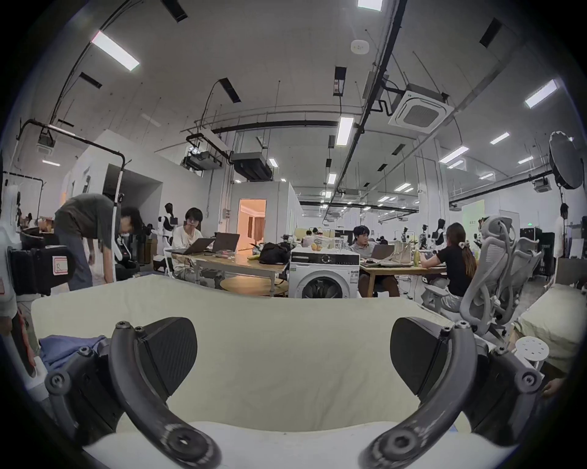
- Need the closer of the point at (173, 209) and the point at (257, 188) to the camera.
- The point at (173, 209).
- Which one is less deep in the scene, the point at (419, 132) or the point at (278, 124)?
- The point at (278, 124).
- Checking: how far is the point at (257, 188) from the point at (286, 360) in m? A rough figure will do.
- ~6.7 m.
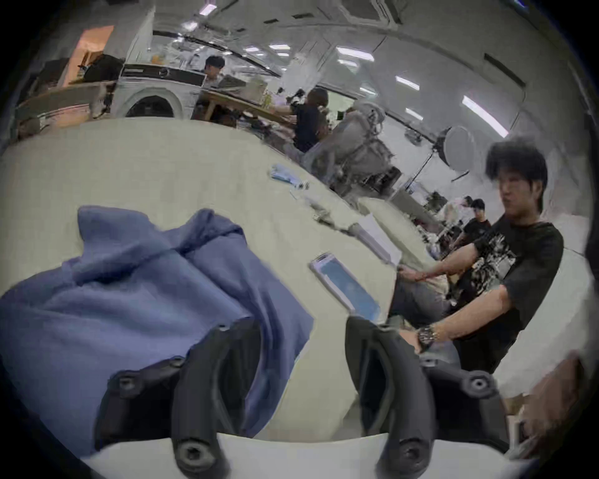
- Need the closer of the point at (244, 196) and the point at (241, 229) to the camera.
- The point at (241, 229).
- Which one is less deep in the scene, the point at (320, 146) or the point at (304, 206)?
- The point at (304, 206).
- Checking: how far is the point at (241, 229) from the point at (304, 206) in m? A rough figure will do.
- ~0.2 m.
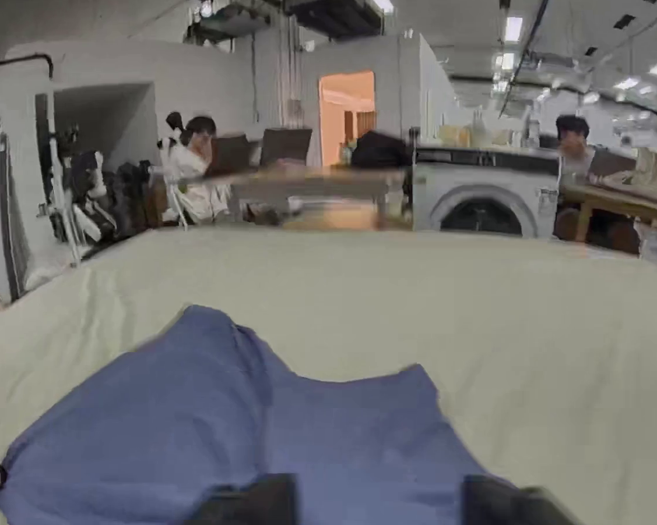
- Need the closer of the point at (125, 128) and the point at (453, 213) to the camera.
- The point at (453, 213).
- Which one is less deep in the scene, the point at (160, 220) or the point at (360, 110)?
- The point at (160, 220).
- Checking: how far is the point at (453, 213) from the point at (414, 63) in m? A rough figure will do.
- ~5.5 m.
